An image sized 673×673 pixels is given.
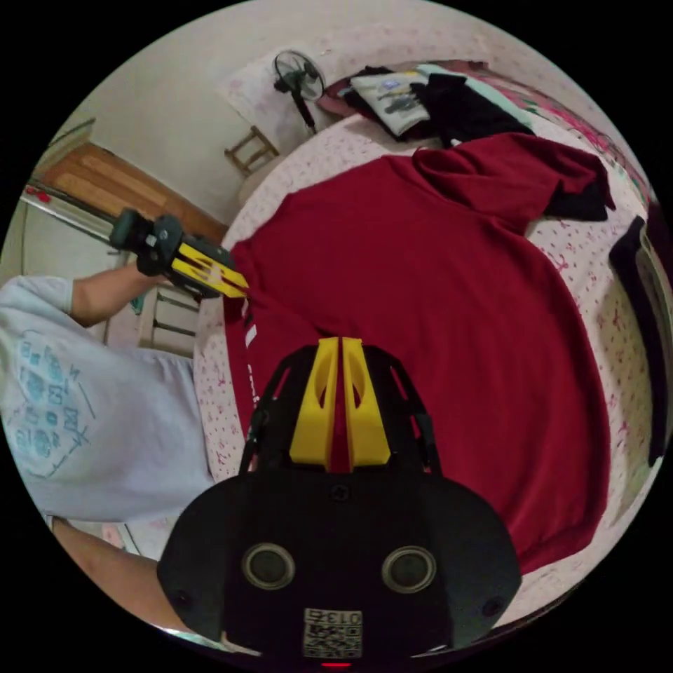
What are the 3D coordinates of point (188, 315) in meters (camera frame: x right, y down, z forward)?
(-0.643, -0.109, 0.701)

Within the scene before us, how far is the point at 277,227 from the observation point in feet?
1.039

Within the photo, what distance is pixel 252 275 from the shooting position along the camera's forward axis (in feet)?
1.029

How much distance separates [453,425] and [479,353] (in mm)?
71

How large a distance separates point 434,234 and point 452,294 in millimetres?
81

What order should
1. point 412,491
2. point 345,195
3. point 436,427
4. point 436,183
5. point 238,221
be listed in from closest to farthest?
point 412,491 < point 436,427 < point 436,183 < point 345,195 < point 238,221

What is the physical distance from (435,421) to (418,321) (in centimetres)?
9.8

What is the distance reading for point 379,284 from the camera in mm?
213

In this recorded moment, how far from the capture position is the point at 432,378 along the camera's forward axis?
16.9 cm

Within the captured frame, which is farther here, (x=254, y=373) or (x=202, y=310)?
(x=202, y=310)

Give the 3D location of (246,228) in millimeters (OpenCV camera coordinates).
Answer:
(-216, -267, 390)

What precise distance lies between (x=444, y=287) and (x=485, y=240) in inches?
3.16

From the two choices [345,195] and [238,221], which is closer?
[345,195]

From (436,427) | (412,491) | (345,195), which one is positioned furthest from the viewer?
(345,195)

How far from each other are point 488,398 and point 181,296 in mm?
1014

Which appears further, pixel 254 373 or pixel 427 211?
pixel 254 373

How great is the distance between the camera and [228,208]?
4.645 feet

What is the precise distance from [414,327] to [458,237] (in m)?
0.121

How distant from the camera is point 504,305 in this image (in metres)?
0.149

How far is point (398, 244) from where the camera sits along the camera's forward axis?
21.2 cm

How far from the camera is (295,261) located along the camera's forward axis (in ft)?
0.911

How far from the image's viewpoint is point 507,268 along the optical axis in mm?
150

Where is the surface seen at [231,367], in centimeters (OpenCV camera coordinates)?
(-17.4, 4.4, 29.3)
